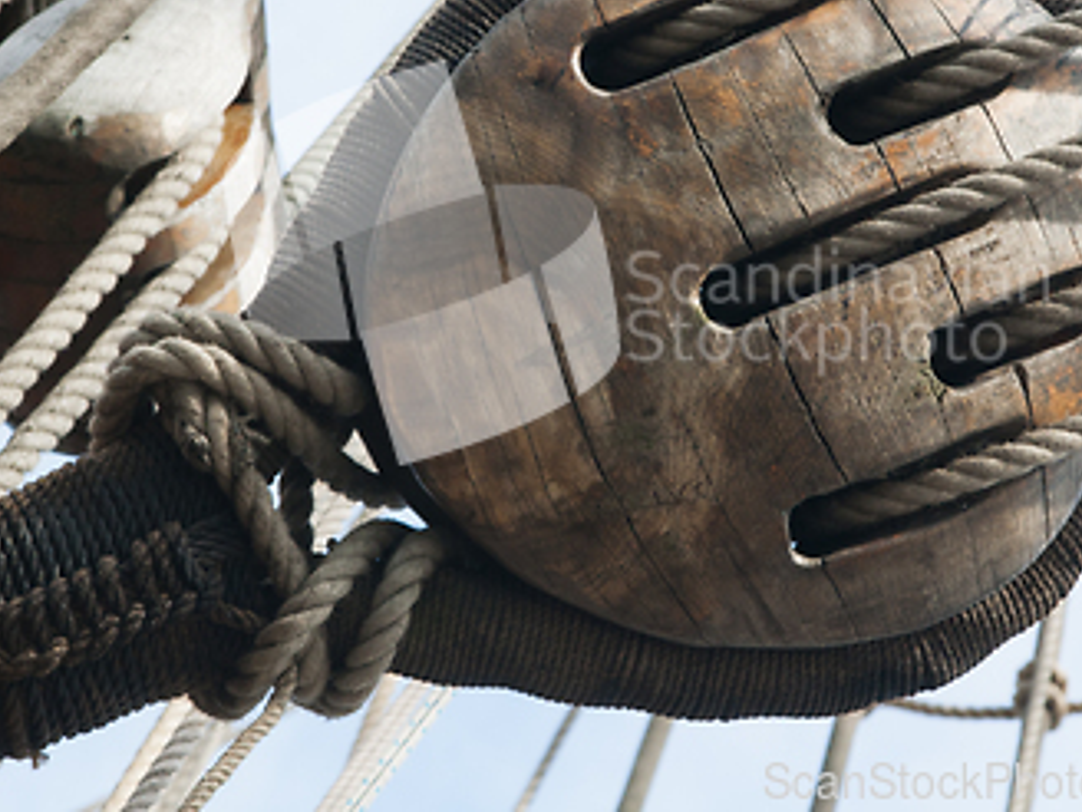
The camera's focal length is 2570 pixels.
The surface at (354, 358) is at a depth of 107.2 cm.
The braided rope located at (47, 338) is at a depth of 128.9 cm.
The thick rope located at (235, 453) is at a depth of 104.6 cm.
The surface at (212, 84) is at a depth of 152.7 cm.
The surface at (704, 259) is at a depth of 102.7 cm.
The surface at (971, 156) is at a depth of 104.8 cm.
